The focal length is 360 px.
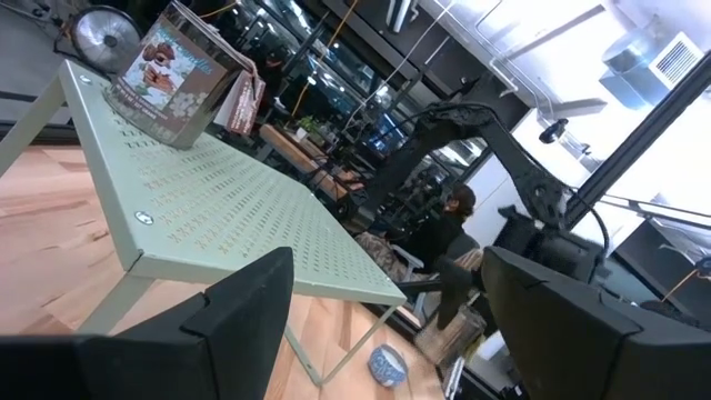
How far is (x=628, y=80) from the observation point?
2.719 m

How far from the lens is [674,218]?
302.6 centimetres

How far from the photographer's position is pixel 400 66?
13.359 feet

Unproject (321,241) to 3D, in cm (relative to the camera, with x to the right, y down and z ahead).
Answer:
(-4.1, 4.3, 40.9)

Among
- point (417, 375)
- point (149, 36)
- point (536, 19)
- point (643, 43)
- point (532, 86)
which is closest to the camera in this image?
point (149, 36)

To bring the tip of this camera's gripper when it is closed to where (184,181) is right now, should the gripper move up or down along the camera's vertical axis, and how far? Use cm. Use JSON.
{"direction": "up", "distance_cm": 3.6}

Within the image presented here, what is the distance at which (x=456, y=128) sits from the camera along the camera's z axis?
67.4 centimetres

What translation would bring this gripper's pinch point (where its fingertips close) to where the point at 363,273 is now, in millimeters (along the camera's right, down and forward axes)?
(-4, 60, 301)

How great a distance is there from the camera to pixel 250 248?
26.2 centimetres

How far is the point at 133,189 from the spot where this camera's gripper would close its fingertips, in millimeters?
176

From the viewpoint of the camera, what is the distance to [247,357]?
74 mm

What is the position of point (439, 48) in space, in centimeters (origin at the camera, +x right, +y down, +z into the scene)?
(94.0, -179.9, 414.0)

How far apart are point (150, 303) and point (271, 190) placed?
0.176 metres

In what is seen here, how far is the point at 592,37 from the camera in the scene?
3.151 metres

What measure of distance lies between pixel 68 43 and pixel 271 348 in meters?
4.265

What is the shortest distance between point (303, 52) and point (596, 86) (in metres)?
2.909

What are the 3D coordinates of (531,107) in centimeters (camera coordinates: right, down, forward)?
(201.1, -112.3, 414.6)

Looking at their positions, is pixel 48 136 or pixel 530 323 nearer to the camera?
pixel 530 323

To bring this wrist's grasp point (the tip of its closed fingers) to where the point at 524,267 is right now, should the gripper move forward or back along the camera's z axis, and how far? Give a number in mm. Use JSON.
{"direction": "back", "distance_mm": 21}

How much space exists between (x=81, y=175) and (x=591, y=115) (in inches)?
167.73

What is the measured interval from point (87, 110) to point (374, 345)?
1.949ft

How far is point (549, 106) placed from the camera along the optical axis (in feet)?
12.971

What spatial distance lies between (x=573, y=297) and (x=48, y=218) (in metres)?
0.466

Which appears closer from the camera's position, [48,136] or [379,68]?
[48,136]

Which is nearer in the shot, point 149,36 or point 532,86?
point 149,36

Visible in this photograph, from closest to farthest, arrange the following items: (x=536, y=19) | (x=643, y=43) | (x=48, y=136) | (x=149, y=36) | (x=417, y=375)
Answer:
(x=149, y=36), (x=48, y=136), (x=417, y=375), (x=643, y=43), (x=536, y=19)

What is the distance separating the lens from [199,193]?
0.274 meters
